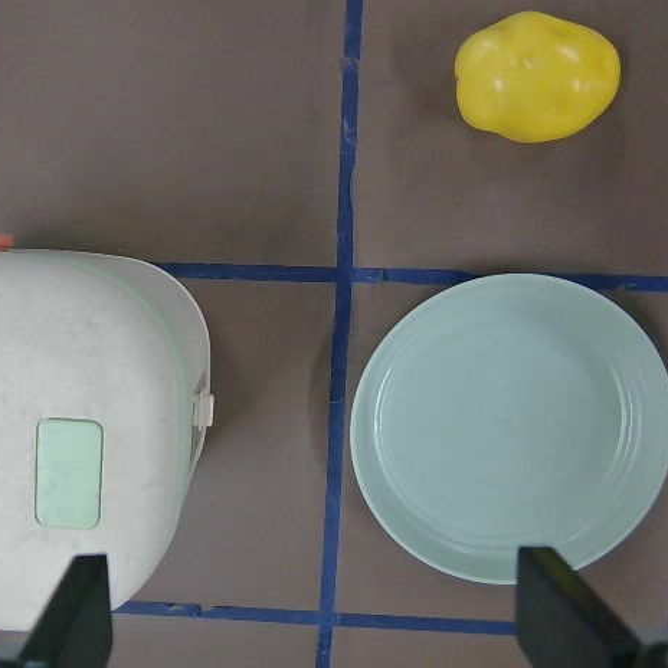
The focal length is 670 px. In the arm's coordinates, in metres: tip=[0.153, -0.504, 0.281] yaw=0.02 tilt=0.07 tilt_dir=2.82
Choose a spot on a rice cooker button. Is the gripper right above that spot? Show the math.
Rice cooker button: pixel (69, 474)
Where the gripper would land: (306, 378)
Error right in the image ≈ -0.096 m
Error up in the image ≈ -0.008 m
Image right, in the arm's axes = (cos(yaw), sin(yaw)) = (cos(0.02), sin(0.02)) = (1.000, 0.020)
Image up, in the arm's axes = (-sin(yaw), cos(yaw)) = (-0.020, 1.000)
Move = error right × image right + error up × image up = -0.096 × (1.000, 0.020) + (-0.008) × (-0.020, 1.000) = (-0.096, -0.010) m
Target = tip + move = (0.153, -0.504) + (-0.096, -0.010) = (0.057, -0.514) m
Length of the move = √((-0.096)² + (-0.010)²) = 0.097 m
Lined up (within 0.02 m)? 0.097 ≥ 0.02, so no
